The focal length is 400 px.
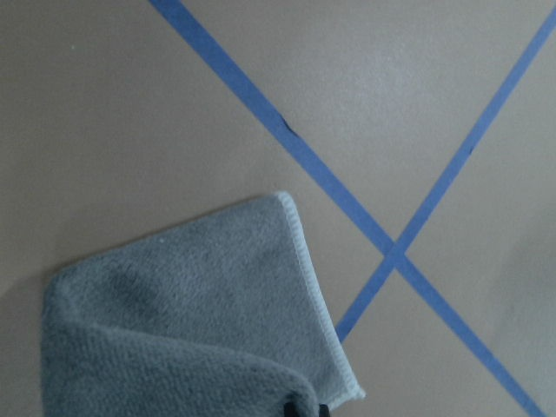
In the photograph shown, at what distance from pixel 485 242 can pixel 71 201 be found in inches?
9.69

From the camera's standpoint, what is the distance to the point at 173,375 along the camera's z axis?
0.496ft

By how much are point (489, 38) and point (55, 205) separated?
0.262m

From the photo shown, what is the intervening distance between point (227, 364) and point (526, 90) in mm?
261

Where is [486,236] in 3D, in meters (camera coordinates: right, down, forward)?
(0.138, 0.018, 0.268)

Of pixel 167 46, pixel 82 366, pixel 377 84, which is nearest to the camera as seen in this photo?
pixel 82 366

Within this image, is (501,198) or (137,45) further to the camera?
(501,198)

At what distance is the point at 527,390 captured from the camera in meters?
0.304

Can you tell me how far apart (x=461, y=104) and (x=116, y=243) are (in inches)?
8.34

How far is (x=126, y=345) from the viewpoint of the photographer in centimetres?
15.2

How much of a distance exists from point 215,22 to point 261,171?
7.0cm

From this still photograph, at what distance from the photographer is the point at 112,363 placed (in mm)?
149

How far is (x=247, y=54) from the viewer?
0.188 meters

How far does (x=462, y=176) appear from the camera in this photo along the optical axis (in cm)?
25.4

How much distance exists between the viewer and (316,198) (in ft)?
0.688

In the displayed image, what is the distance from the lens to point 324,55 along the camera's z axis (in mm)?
205

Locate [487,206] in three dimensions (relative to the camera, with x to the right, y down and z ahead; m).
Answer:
(0.138, -0.003, 0.266)

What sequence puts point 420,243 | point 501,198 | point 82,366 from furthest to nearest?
point 501,198, point 420,243, point 82,366

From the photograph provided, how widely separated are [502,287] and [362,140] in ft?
0.511

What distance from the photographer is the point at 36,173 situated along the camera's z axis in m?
0.156

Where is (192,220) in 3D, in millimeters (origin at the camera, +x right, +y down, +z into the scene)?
(-39, 5, 183)

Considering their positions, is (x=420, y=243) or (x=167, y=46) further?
(x=420, y=243)
